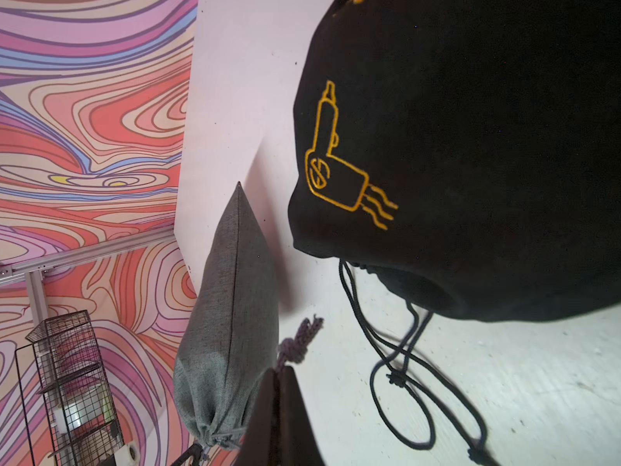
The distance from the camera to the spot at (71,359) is 0.591 m.
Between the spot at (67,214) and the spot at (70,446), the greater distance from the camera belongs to the spot at (67,214).
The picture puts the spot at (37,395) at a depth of 0.550 m.
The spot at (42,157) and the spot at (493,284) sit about 0.671 m from each other.
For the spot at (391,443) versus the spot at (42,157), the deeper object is the spot at (42,157).
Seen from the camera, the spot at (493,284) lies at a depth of 0.102 m.
